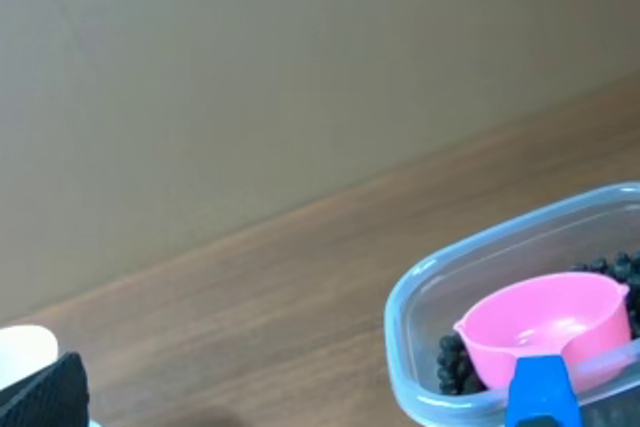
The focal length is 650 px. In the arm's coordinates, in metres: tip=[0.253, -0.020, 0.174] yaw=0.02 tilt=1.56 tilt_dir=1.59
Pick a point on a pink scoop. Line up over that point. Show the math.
Pink scoop: at (559, 312)
Where the gripper would land: below the picture
Gap right in the picture ≈ 0.025 m
Gap up in the picture ≈ 0.166 m
Picture right, in the arm's axes = (cos(yaw), sin(yaw)) = (cos(0.02), sin(0.02)) = (1.000, 0.020)
Picture up, in the arm's axes = (-sin(yaw), cos(yaw)) = (-0.020, 1.000)
Move = gap right × picture right + gap up × picture up = 0.025 × (1.000, 0.020) + 0.166 × (-0.020, 1.000) = (0.022, 0.167) m
Target = tip + move = (0.253, -0.020) + (0.022, 0.167) = (0.275, 0.147) m
Distance to move = √(0.022² + 0.167²) = 0.168 m
Lined up before the move (within 0.02 m)? 0.168 ≥ 0.02, so no
